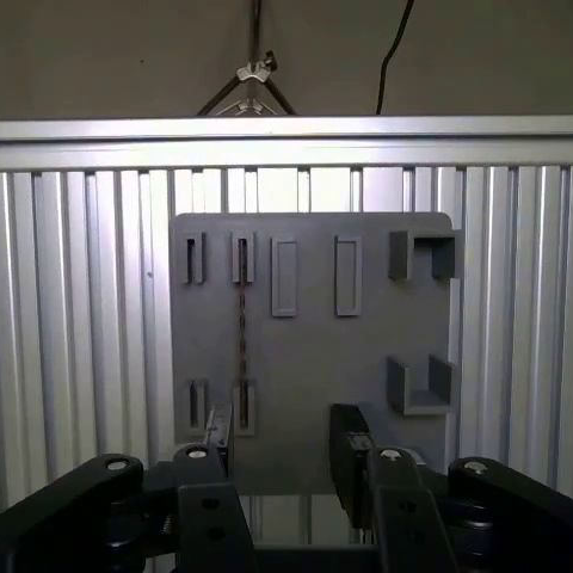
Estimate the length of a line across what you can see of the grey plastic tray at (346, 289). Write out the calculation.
Physical size ~ 21.4 cm
Opposite edges: (316, 214), (316, 492)
Apparent size = 492 - 214 = 278 px
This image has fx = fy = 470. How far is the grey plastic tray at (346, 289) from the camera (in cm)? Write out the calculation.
Depth = focal length * physical size / apparent size = 470 * 21.4 / 278 = 36.2 cm
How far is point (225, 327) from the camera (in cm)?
35.1
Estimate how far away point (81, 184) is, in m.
0.349
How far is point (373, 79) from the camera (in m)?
1.091
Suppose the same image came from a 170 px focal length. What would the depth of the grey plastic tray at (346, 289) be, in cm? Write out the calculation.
Depth = focal length * physical size / apparent size = 170 * 21.4 / 278 = 13.1 cm
